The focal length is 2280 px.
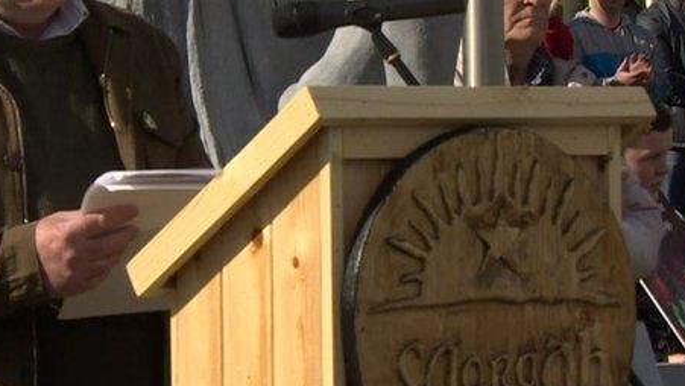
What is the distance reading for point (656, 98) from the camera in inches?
336

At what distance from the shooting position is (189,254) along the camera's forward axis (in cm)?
271

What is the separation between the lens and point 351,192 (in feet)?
8.18

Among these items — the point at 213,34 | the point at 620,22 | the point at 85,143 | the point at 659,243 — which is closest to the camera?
the point at 85,143

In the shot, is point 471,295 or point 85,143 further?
point 85,143

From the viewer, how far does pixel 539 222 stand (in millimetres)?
2603

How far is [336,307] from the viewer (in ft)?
8.06

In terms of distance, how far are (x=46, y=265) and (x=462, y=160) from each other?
574 mm

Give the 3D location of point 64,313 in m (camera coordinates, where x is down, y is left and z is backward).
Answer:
(0.16, 0.37, -3.02)

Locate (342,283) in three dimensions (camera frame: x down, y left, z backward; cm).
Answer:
(10, 0, -246)

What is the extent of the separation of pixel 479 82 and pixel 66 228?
95.8 inches

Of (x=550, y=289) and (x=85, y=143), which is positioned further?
(x=85, y=143)

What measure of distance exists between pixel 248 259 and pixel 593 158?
44cm

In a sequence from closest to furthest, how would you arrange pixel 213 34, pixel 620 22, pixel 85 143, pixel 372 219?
pixel 372 219, pixel 85 143, pixel 213 34, pixel 620 22

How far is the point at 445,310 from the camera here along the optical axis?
2536 mm

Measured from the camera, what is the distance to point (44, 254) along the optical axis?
9.18 feet

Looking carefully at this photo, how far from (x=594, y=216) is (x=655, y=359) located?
2999 millimetres

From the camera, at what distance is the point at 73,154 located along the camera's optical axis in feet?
10.2

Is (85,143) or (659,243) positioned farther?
(659,243)

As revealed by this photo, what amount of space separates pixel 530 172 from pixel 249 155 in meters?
0.32

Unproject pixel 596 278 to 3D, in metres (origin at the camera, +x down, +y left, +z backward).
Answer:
(0.10, -0.30, -2.67)

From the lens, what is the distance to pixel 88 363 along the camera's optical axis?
3111 mm

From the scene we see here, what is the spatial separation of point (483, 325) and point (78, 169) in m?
0.78
